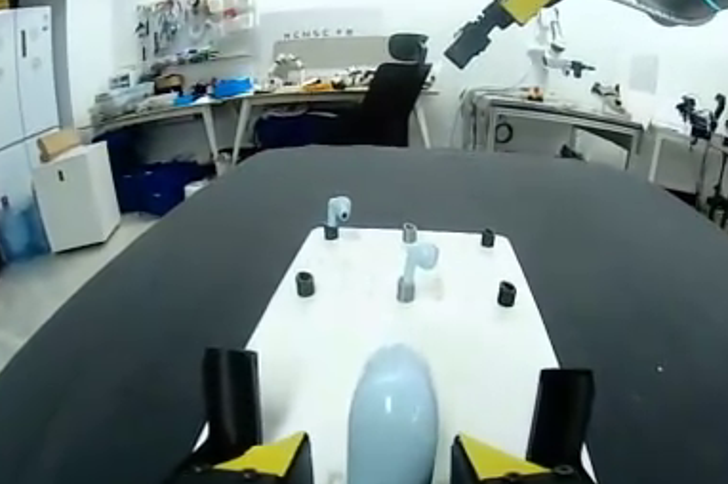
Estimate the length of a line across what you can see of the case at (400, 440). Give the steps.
Real span ≈ 2.3 cm
Endpoints: (347, 440), (437, 440)
Span in the image = 437 - 347 = 90 px
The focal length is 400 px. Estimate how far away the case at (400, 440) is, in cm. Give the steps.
Distance from the camera = focal length × real span / span in the image = 400 × 2.3 / 90 = 10.2 cm
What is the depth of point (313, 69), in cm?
265.4
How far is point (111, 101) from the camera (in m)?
2.310
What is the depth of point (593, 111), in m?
2.031
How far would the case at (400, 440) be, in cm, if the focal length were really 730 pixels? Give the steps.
Distance from the camera = focal length × real span / span in the image = 730 × 2.3 / 90 = 18.7 cm
